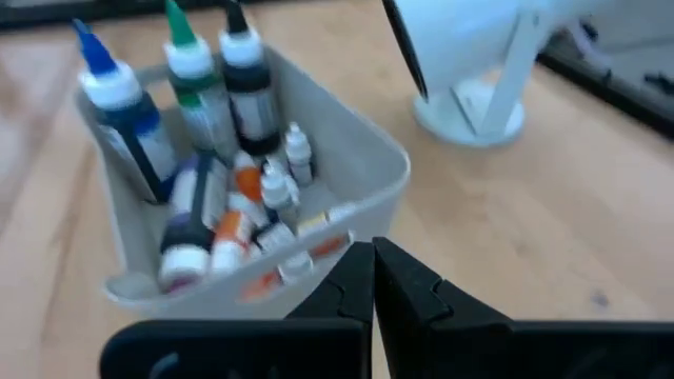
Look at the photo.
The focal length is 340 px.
How do pixel column 58, row 146 and pixel column 105, row 128 compare, which is closer to the camera? Reply in plain English. Pixel column 105, row 128 is closest.
please estimate depth for pixel column 340, row 239
[cm] Reply in plain English. About 16.2 cm from the camera.
Find the distance between pixel column 133, row 135 and the camera. [cm] Reply in plain English. Looks like 21.4 cm.
How much is the distance from pixel column 537, row 196 to pixel column 105, row 128 (cm)? Reply in plain English. 30.6 cm
Is pixel column 175, row 255 more remote from the camera than pixel column 537, row 196? No.
